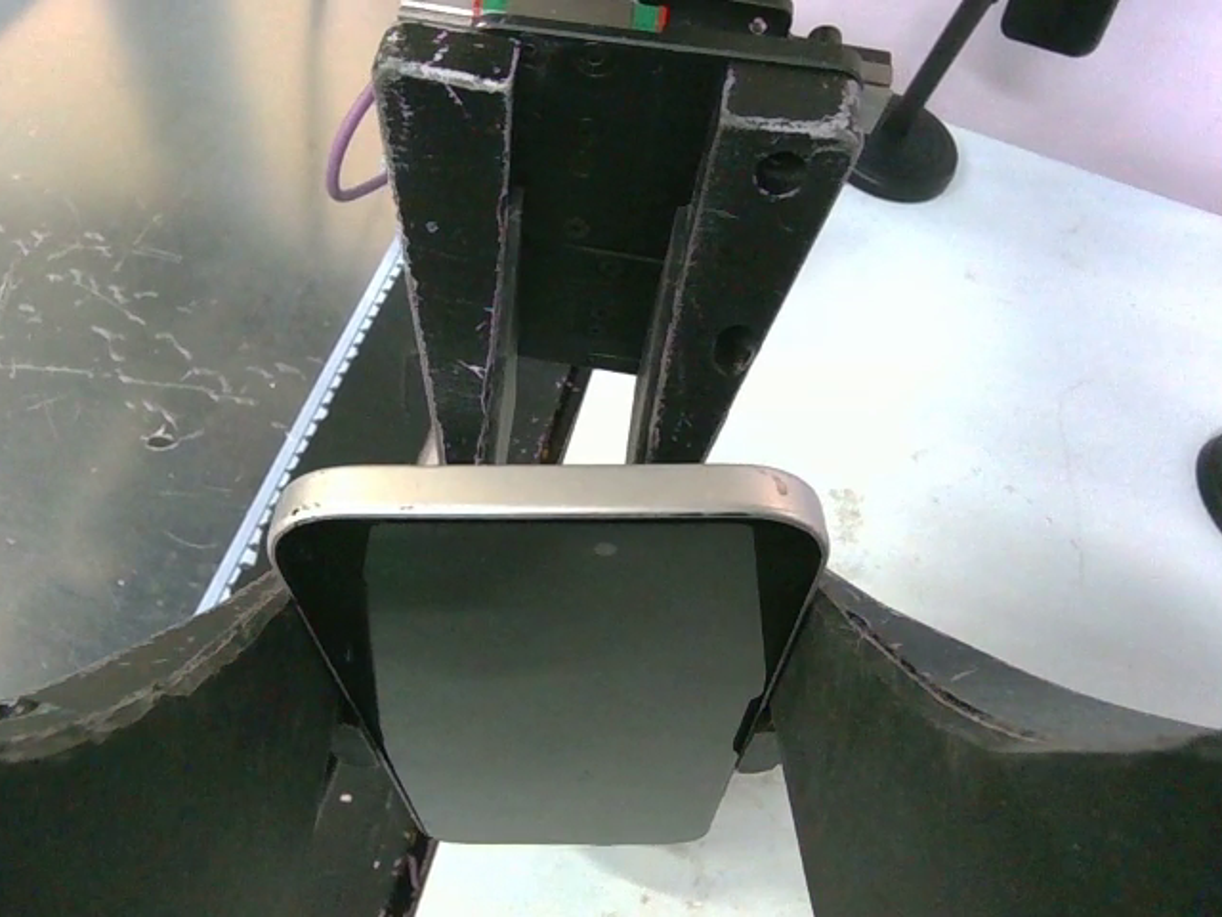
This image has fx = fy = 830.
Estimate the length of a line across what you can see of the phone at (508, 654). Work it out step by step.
Actual size ≈ 6.8 cm
Endpoints: (324, 656), (786, 653)
Apparent size = √((786 − 324)² + (656 − 653)²) = 462 px
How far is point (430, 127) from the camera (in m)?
0.125
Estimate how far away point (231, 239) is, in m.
0.492
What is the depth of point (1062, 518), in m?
0.496
